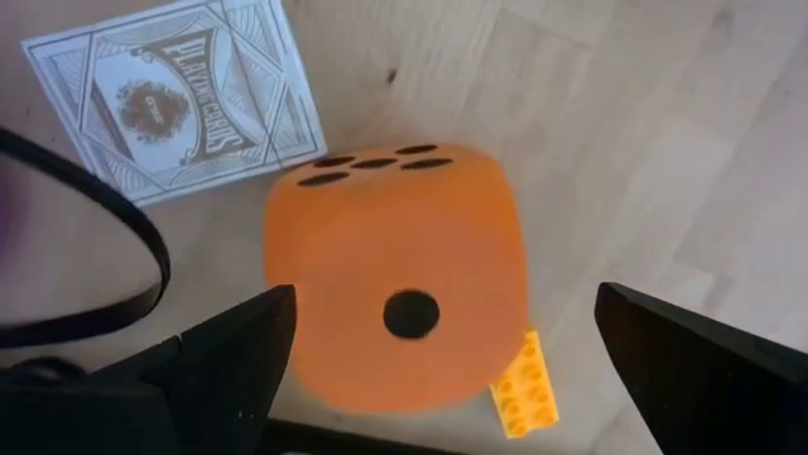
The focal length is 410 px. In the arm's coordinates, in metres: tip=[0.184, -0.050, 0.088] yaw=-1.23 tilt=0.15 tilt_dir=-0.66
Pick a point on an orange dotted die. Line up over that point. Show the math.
Orange dotted die: at (394, 238)
Where the gripper would land: (437, 283)
Offset right in the picture ≈ -0.013 m
Offset up in the picture ≈ 0.014 m
Picture right, in the arm's axes = (cos(yaw), sin(yaw)) = (cos(-1.23), sin(-1.23)) = (0.334, -0.942)
Picture up, in the arm's axes = (-sin(yaw), cos(yaw)) = (0.942, 0.334)
Move = offset right · picture right + offset up · picture up = -0.013 · (0.334, -0.942) + 0.014 · (0.942, 0.334) = (0.009, 0.017) m
Target = tip + move = (0.184, -0.050) + (0.009, 0.017) = (0.193, -0.033) m
Distance to move = √(0.009² + 0.017²) = 0.019 m
Lined up to begin with (within 0.02 m)? 0.019 < 0.02, so yes
